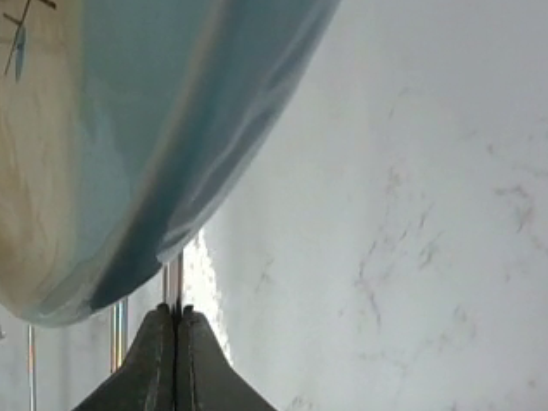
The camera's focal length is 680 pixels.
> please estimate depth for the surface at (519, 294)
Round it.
29 cm.
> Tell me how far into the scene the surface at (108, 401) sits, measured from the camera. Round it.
9 cm.
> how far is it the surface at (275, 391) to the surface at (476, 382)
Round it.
9 cm.
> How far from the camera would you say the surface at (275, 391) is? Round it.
27 cm.
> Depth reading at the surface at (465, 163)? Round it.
27 cm.
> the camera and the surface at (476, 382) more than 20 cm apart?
Yes.
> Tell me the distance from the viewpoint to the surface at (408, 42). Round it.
25 cm.
